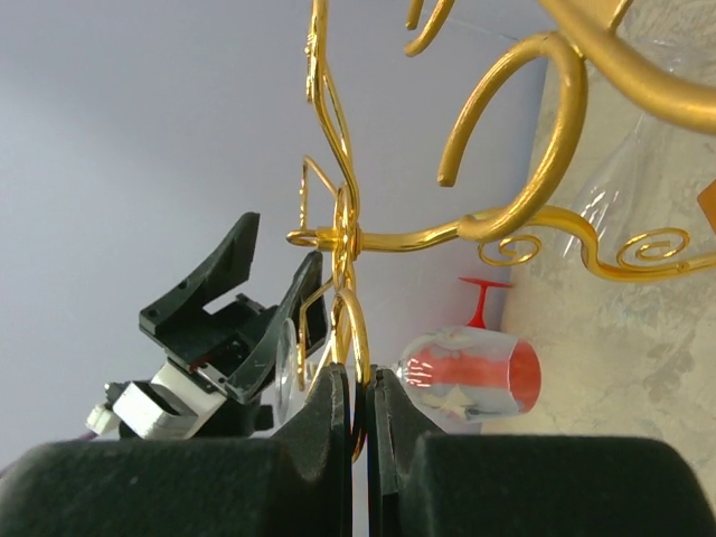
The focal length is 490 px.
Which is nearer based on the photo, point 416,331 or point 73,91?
point 73,91

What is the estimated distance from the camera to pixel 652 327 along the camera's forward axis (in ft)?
1.43

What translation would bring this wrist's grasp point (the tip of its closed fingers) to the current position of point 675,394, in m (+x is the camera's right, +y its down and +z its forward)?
(0.269, 0.079, 0.255)

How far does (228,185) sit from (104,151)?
150 mm

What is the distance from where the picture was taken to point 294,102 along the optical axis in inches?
24.96

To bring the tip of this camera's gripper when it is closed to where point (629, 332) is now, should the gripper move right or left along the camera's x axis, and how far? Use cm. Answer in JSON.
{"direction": "right", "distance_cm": 26.2}

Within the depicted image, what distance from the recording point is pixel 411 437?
3.25 inches

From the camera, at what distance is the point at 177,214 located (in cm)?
62.0

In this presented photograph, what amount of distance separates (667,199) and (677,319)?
0.11 m

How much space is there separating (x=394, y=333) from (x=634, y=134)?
0.39 meters

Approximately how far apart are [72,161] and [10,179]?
0.234 feet

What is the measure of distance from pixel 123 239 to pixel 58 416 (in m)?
0.24

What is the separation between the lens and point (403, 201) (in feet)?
2.23

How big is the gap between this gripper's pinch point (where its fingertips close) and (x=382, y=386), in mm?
34

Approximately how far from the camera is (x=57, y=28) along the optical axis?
1.874 ft

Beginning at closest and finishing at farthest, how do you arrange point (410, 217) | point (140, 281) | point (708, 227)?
point (708, 227)
point (140, 281)
point (410, 217)

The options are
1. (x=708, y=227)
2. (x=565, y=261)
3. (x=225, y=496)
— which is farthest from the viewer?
(x=565, y=261)

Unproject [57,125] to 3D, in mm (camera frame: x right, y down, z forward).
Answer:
(-357, -170, 584)

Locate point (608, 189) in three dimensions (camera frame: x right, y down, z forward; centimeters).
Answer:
(27.2, -8.6, 52.0)

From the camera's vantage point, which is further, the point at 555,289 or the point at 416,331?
the point at 416,331

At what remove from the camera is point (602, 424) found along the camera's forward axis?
0.48 meters

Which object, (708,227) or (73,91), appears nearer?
(708,227)

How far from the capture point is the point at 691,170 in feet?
1.37

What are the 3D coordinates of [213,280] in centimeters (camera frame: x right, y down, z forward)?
(-11.7, 1.0, 39.8)

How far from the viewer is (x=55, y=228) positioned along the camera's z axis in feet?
1.95

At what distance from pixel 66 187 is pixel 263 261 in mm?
250

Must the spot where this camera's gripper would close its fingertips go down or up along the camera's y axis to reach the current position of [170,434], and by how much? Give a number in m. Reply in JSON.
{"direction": "down", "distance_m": 0.088}
